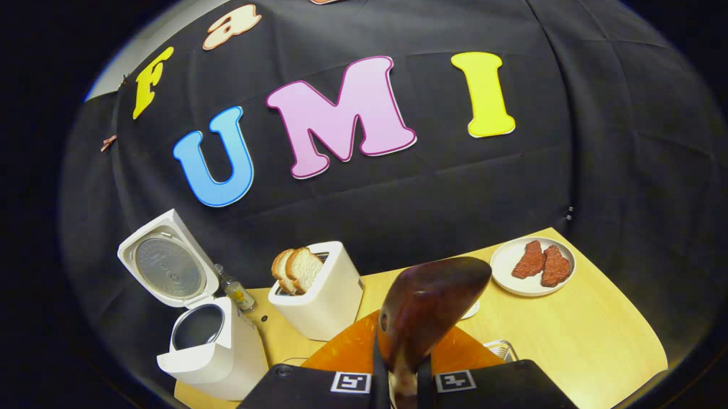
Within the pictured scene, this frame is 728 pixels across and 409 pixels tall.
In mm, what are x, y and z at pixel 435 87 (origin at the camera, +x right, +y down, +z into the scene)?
(178, -359, 520)

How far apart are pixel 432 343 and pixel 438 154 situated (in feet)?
1.936

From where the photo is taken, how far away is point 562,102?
0.485 m

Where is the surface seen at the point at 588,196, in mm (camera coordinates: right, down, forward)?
(783, -41, 520)

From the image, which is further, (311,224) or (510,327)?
(311,224)

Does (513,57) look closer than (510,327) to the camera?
No

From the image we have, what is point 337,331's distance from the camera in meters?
0.398

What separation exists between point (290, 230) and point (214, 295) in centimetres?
33.1

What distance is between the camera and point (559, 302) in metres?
0.282

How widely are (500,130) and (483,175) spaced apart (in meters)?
0.166

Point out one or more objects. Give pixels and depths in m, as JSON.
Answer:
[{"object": "spoon", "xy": [427, 308], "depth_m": 0.060}]

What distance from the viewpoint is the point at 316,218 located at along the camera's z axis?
0.670 m

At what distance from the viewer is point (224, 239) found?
2.284 ft

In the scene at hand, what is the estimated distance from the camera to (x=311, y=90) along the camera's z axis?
532 millimetres

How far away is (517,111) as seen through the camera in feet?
1.712

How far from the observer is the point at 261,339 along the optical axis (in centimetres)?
45.7

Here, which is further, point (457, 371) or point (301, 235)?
point (301, 235)

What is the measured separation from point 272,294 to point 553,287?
55.6 centimetres
